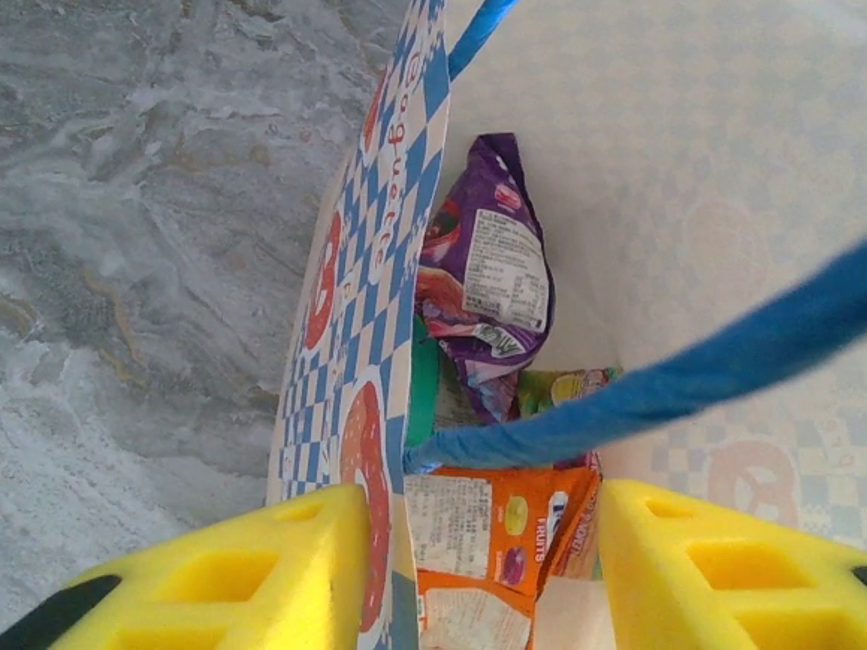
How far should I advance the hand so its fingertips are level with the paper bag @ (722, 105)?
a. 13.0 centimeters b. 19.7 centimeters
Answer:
b
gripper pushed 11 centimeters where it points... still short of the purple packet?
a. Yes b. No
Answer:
a
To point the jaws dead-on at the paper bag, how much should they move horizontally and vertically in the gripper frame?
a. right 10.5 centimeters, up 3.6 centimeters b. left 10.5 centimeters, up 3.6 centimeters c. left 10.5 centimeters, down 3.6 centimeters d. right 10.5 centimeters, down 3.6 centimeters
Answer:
a
